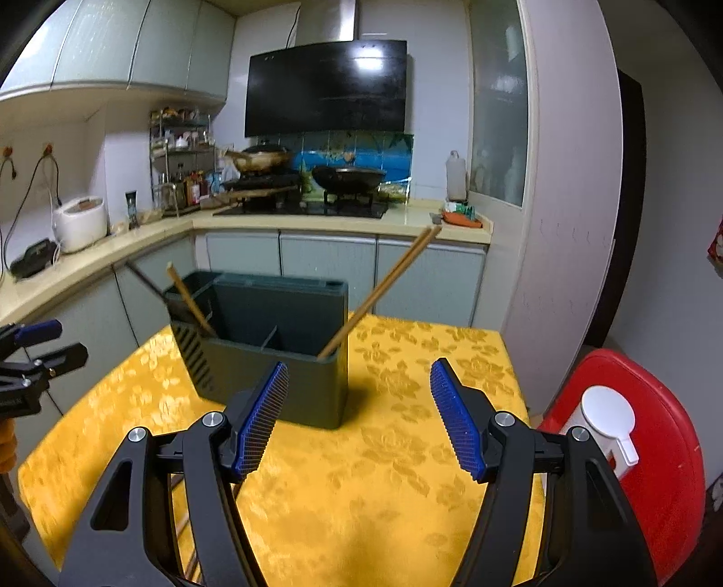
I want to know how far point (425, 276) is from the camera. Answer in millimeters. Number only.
957

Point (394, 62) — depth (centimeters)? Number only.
96.2

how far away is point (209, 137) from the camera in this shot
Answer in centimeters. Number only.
125.1

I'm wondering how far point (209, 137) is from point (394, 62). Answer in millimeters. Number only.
1091

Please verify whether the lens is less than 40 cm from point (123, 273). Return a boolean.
false

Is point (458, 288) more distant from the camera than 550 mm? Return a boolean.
true

